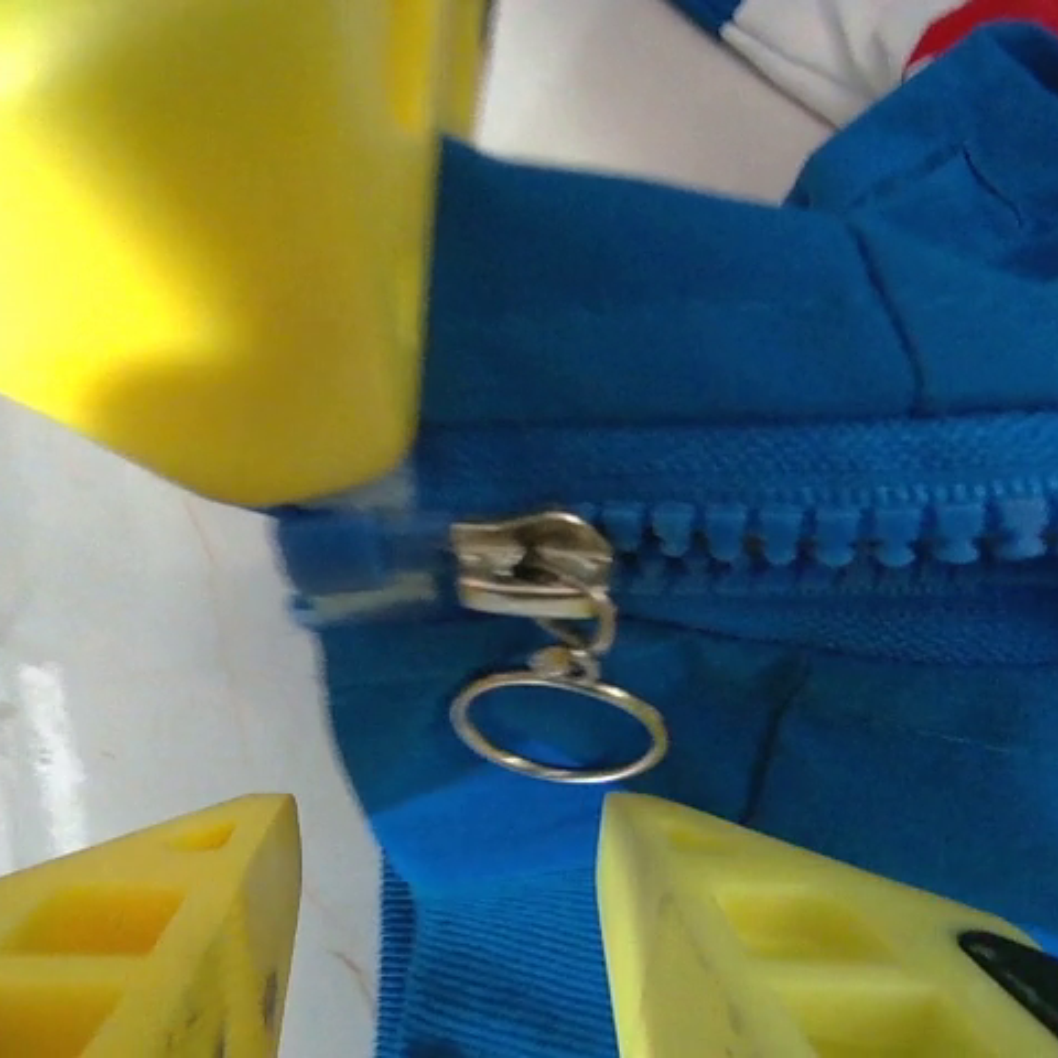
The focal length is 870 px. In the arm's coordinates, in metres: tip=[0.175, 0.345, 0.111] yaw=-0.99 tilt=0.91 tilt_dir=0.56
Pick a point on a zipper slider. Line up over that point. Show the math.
Zipper slider: at (543, 567)
Going straight down, the gripper lands at: (450, 842)
Error right in the picture ≈ 0.007 m
Error up in the picture ≈ 0.017 m
Picture right, in the arm's axes = (cos(yaw), sin(yaw)) = (cos(-0.99), sin(-0.99)) = (0.549, -0.836)
Picture up, in the arm's axes = (-sin(yaw), cos(yaw)) = (0.836, 0.549)
Move = error right × picture right + error up × picture up = 0.007 × (0.549, -0.836) + 0.017 × (0.836, 0.549) = (0.018, 0.003) m
Target = tip + move = (0.175, 0.345) + (0.018, 0.003) = (0.193, 0.348) m
Length of the move = √(0.018² + 0.003²) = 0.018 m
Already lined up (within 0.02 m)? 0.018 < 0.02, so yes
